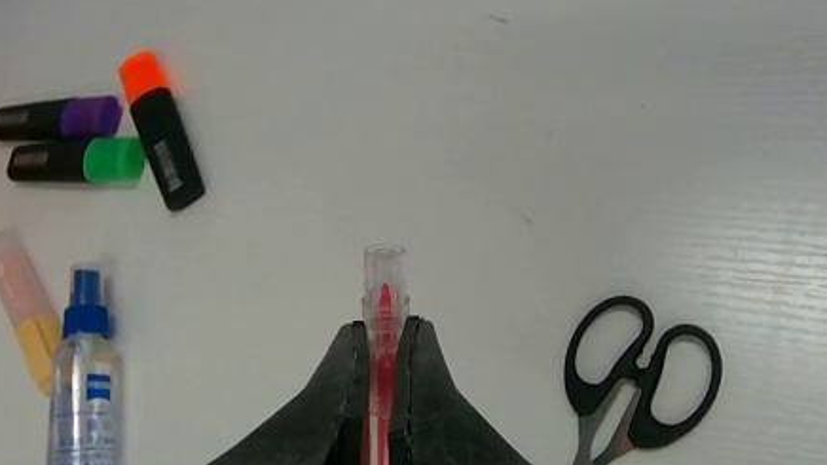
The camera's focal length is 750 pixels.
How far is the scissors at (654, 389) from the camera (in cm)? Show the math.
Actual span ≈ 5.7 cm
Edge pixels: (566, 389), (717, 389)
Apparent span = 717 − 566 = 151 px
Distance from the camera = focal length × actual span / apparent span = 750 × 5.7 / 151 = 28.3 cm
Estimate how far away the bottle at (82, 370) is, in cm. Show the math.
Actual span ≈ 3.2 cm
Edge pixels: (53, 369), (119, 372)
Apparent span = √((119 − 53)² + (372 − 369)²) = 66 px
Distance from the camera = focal length × actual span / apparent span = 750 × 3.2 / 66 = 36.4 cm
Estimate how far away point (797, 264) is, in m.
0.28
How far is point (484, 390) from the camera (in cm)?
31.7
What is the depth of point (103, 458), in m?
0.37
